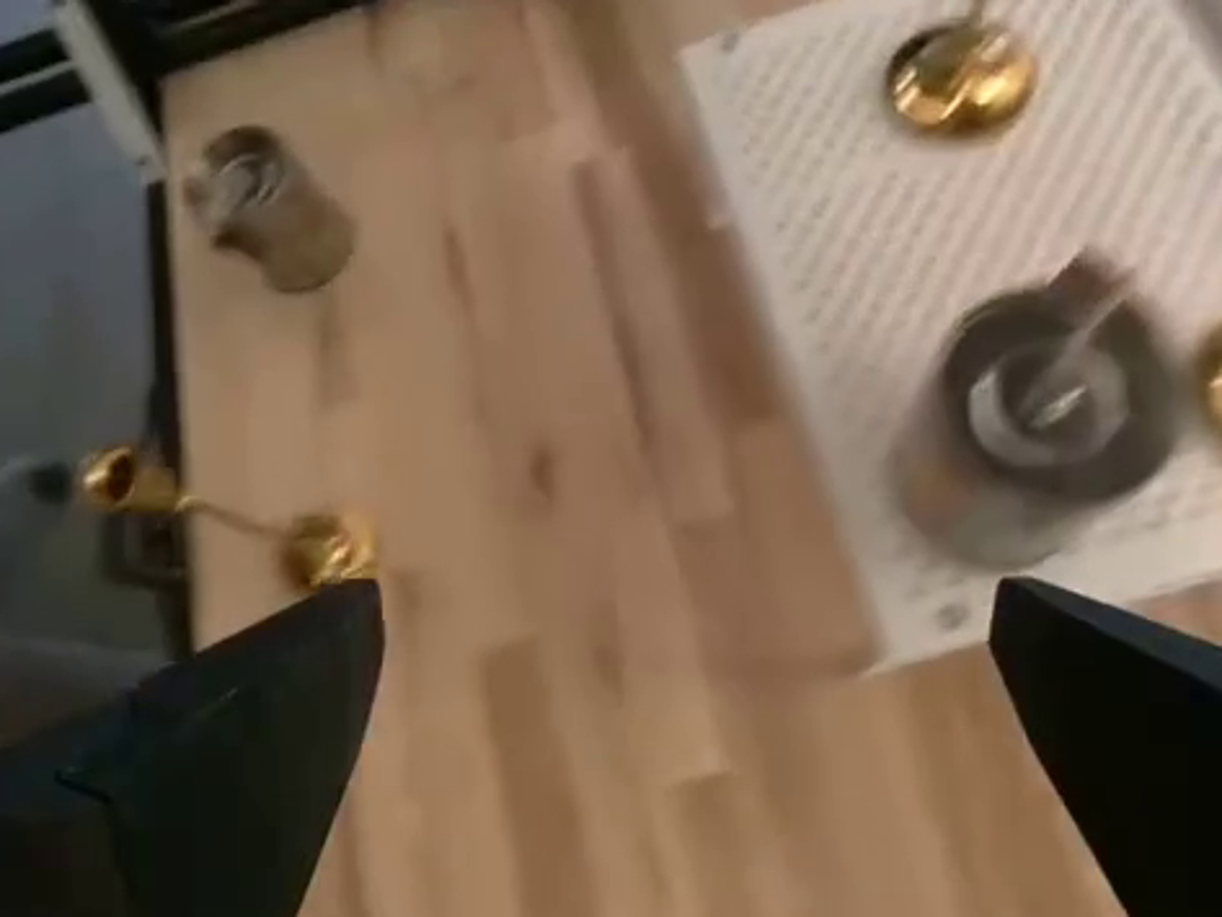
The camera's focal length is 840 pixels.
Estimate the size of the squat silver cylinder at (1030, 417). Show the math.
True size: about 10.3 cm
Endpoints: (908, 514), (1148, 326)
Size in pixels = sqrt((1148 - 908)^2 + (514 - 326)^2) = 305 px
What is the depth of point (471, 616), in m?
0.525
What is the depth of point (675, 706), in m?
0.489
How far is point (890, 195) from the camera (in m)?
0.388
